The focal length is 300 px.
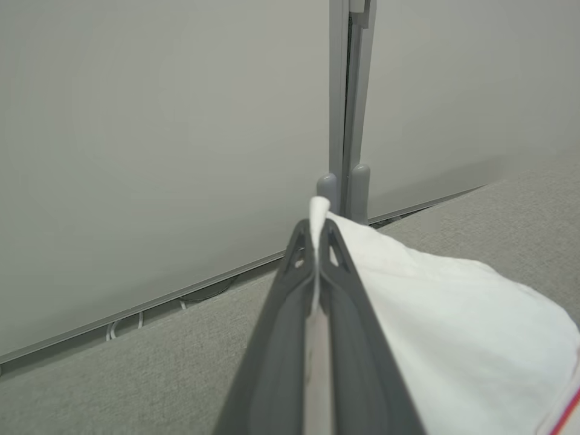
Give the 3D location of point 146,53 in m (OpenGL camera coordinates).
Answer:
(-0.152, 0.175, -0.325)

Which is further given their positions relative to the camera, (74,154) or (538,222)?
(74,154)

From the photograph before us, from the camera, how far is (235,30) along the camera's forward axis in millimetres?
331

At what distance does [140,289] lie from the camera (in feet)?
1.748

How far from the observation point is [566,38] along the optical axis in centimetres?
43.5

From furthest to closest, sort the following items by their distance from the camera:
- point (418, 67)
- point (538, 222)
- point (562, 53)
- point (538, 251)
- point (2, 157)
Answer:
1. point (562, 53)
2. point (418, 67)
3. point (2, 157)
4. point (538, 222)
5. point (538, 251)

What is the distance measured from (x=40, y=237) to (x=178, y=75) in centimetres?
29.7

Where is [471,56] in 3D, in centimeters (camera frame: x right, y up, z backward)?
(28.2, 25.2, -42.3)

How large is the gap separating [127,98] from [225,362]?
30.8 centimetres

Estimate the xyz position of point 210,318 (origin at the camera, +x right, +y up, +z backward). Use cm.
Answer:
(-6.0, -7.7, -23.6)

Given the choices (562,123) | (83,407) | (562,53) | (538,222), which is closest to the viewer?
(83,407)

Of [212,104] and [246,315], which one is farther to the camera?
[212,104]

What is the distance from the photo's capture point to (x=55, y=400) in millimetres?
200

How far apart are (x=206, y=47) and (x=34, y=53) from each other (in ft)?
0.536

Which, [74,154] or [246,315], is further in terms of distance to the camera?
[74,154]

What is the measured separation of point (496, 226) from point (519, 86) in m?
0.394

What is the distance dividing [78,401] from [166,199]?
11.55 inches

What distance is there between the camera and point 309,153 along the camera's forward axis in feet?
1.519

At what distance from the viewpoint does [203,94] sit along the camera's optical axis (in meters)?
0.368

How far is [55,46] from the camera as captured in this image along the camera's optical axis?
0.301 meters

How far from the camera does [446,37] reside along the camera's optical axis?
395 mm

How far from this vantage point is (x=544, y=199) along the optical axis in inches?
11.38

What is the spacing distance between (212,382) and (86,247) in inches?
14.70
